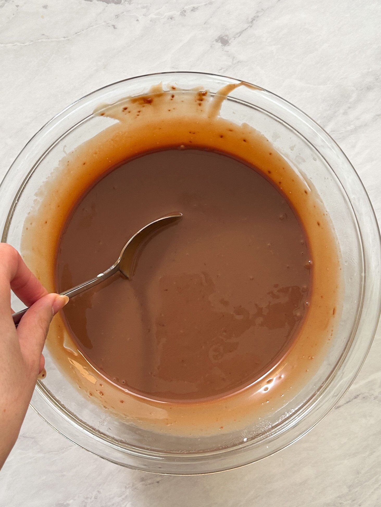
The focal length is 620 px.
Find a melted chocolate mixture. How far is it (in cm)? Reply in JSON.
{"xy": [186, 276], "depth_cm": 37.5}
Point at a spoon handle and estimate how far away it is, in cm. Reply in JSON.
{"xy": [75, 289], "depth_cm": 35.2}
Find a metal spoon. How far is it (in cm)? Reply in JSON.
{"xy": [122, 260], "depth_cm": 37.2}
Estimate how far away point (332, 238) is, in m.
0.370
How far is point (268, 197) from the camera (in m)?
0.383
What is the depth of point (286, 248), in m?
0.378
